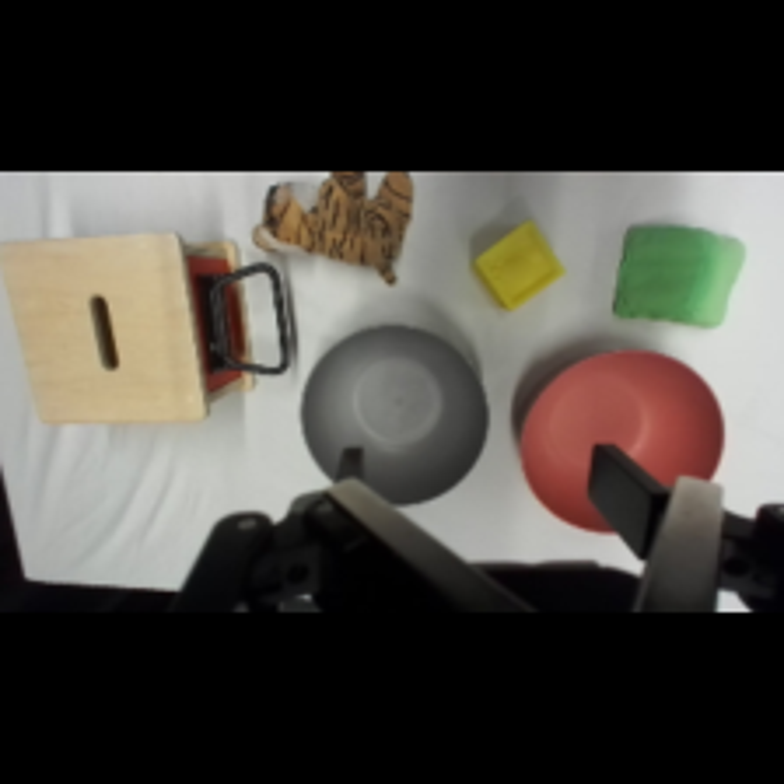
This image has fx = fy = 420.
To sit at the horizontal centre of the frame, the yellow cube near 519,264 should move left.
Since the tan toy won't move, the yellow cube near 519,264 must go to the left in the image to meet it.
Looking at the image, the grey metal bowl near 414,411 is positioned relative to the tan toy in this vertical direction: down.
The vertical direction in the picture that takes the yellow cube near 519,264 to the grey metal bowl near 414,411 is down.
